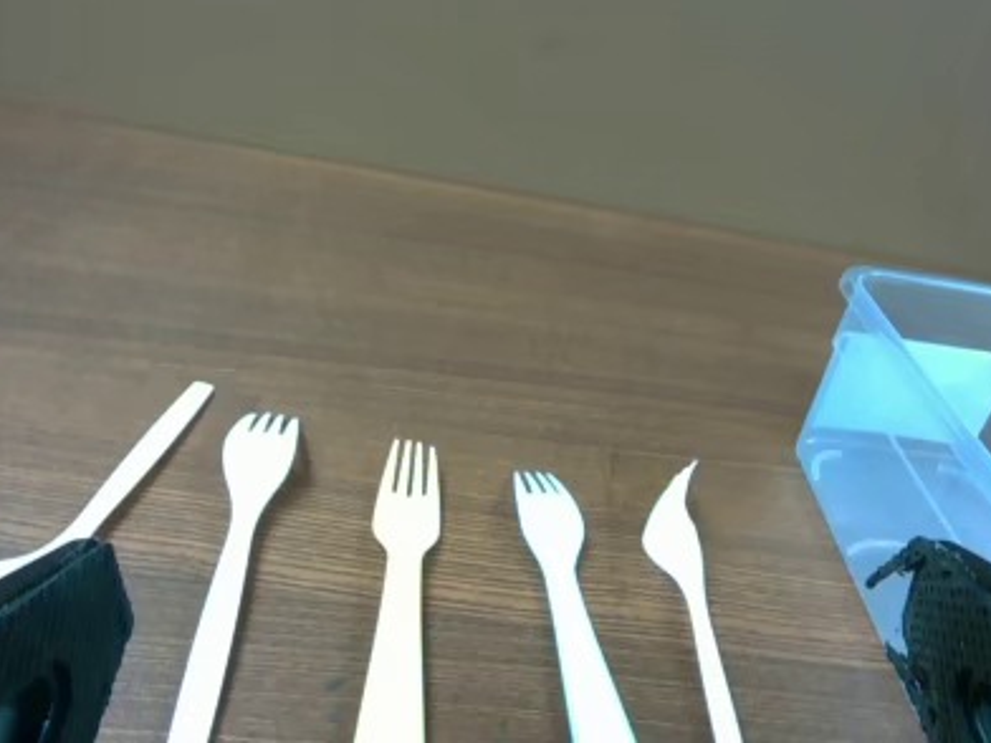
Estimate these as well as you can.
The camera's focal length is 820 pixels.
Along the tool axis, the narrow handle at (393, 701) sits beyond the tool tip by 4.1 inches.
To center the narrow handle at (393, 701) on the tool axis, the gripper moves 1.5 inches to the left and 6.2 inches down.
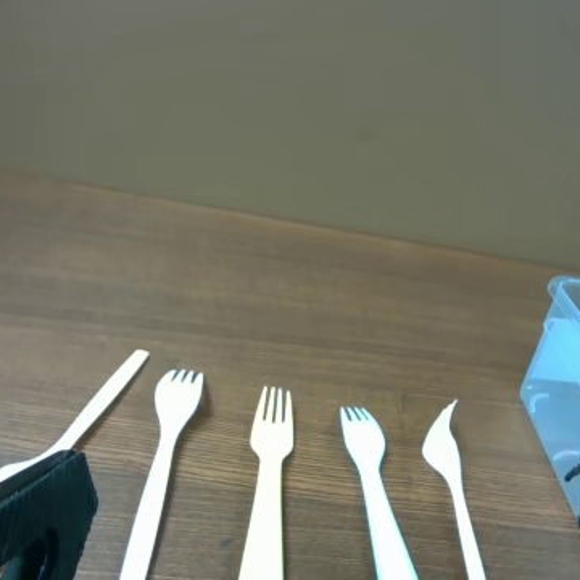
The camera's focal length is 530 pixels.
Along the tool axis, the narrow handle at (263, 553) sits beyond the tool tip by 4.1 inches.
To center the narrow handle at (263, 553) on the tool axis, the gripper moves 1.5 inches to the left and 6.2 inches down.
